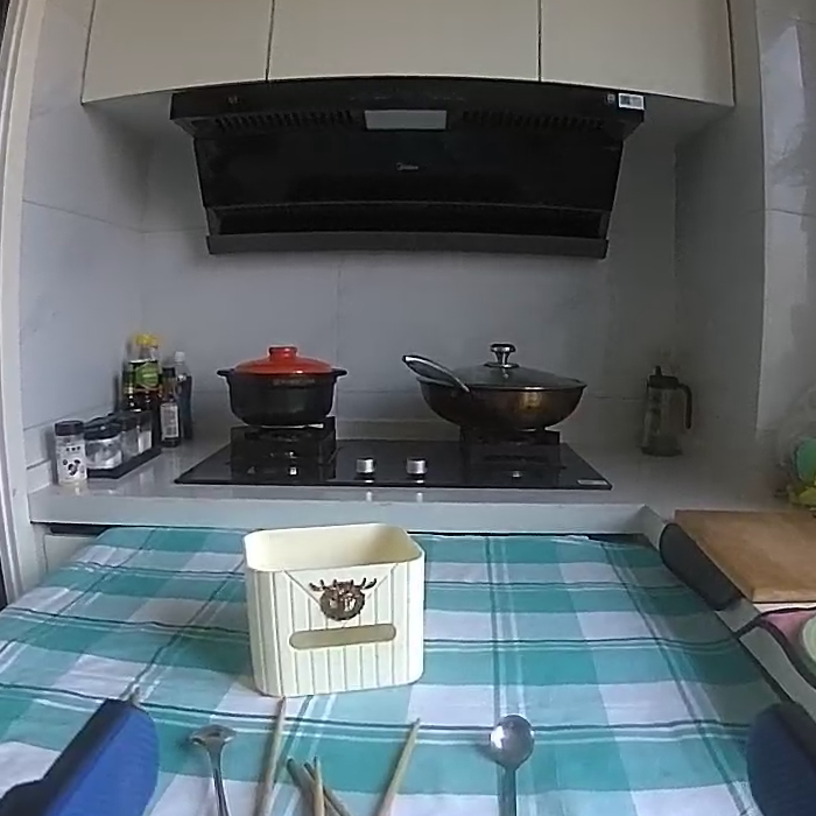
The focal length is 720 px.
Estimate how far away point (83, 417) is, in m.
1.302
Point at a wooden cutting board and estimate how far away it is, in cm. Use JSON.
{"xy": [790, 571], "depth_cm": 74.5}
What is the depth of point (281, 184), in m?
1.382
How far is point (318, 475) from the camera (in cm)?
125.5
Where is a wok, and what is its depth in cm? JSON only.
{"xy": [497, 392], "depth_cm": 125.1}
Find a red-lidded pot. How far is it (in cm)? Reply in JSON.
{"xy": [282, 385], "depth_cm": 130.1}
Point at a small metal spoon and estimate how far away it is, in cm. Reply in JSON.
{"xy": [219, 793], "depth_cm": 46.7}
